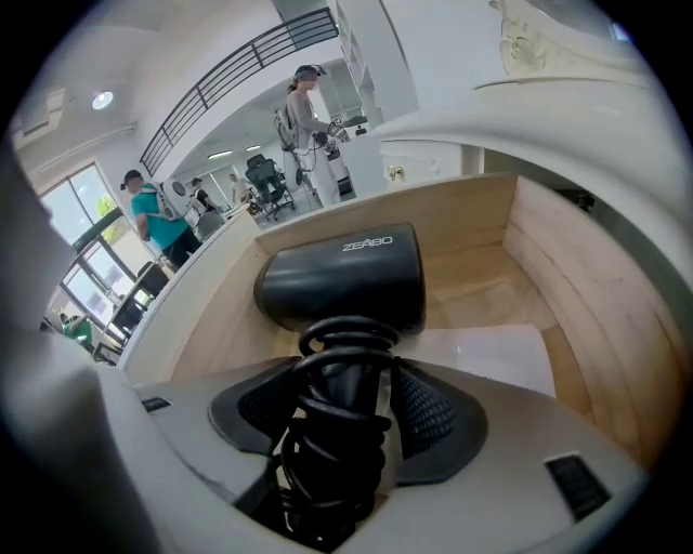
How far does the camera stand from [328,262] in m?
0.089

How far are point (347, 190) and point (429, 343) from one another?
281.1 cm

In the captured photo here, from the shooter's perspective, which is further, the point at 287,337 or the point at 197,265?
the point at 287,337

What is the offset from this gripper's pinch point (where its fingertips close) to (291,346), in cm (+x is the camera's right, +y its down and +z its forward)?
(-4.6, 1.3, 3.8)

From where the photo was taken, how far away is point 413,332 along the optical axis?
0.100 m

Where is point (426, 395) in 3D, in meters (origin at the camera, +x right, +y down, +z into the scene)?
(0.037, 0.056, 0.063)

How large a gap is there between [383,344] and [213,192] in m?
5.467

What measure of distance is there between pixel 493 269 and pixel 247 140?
5.374 meters

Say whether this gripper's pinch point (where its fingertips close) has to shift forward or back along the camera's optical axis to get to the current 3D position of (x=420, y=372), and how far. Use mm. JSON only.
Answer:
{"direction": "back", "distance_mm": 29}

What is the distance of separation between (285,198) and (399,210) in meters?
3.433

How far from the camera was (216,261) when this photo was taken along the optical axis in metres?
0.111

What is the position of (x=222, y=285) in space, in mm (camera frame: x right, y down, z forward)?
(-98, 6, 111)

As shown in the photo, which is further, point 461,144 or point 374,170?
point 374,170

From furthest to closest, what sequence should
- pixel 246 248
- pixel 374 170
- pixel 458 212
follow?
pixel 374 170, pixel 246 248, pixel 458 212

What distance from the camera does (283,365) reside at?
0.279 feet

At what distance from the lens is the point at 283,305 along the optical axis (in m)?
0.108

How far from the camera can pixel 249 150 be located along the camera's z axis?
3.340 meters

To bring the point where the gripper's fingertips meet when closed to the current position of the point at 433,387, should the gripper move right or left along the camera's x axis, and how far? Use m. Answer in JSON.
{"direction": "right", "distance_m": 0.046}

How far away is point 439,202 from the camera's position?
111mm

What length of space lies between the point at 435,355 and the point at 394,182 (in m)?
0.328

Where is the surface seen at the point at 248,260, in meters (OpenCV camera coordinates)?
(-0.093, -0.016, 0.140)

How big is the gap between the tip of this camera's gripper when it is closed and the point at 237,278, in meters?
0.103

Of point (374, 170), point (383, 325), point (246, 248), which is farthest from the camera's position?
point (374, 170)

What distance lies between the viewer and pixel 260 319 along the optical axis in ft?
0.461

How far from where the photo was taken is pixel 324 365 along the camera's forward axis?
3.37 inches

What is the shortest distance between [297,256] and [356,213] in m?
0.059
